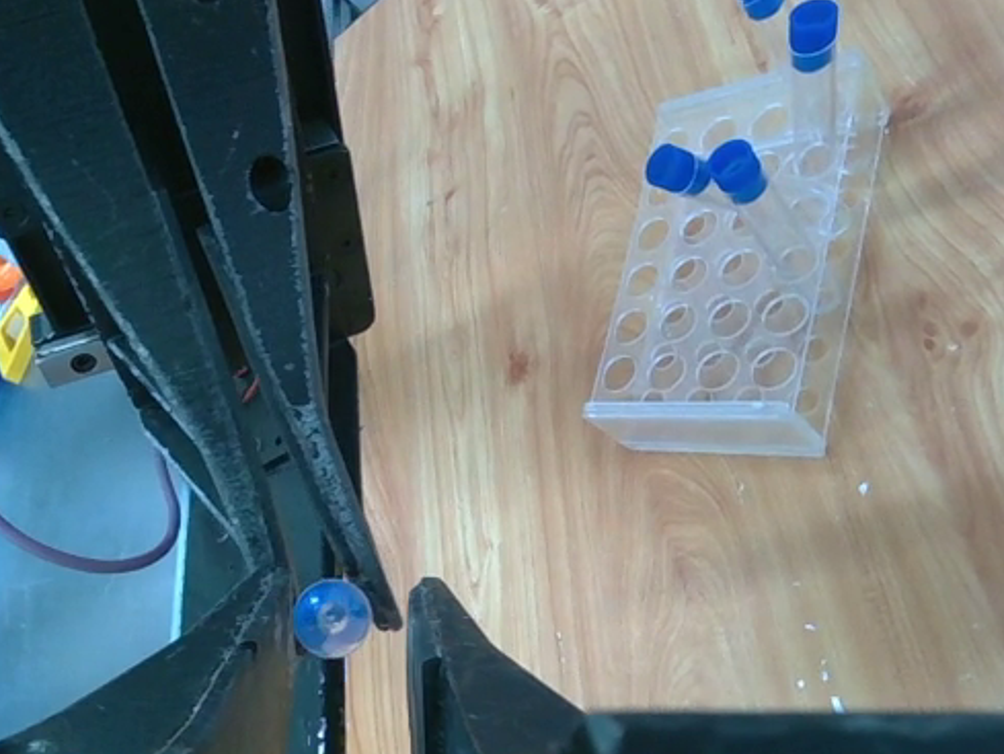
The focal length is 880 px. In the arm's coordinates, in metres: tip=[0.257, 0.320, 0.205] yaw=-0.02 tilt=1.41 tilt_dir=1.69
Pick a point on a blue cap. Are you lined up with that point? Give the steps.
Blue cap: at (678, 175)
Going straight down, the gripper lands at: (764, 748)
Offset right in the image: about 0.038 m (measured parallel to the ground, though from here the point appears left of the landing spot)
Offset up in the image: about 0.147 m
Image right, in the arm's axes = (cos(yaw), sin(yaw)) = (cos(-0.02), sin(-0.02)) = (1.000, -0.020)
Image up, in the arm's axes = (-sin(yaw), cos(yaw)) = (0.020, 1.000)
Move = offset right * image right + offset up * image up = 0.038 * (1.000, -0.020) + 0.147 * (0.020, 1.000) = (0.041, 0.146) m
Target = tip + move = (0.257, 0.320) + (0.041, 0.146) = (0.298, 0.466) m
Distance to move = sqrt(0.041^2 + 0.146^2) = 0.152 m
Lined up (within 0.02 m)? 0.152 >= 0.02, so no
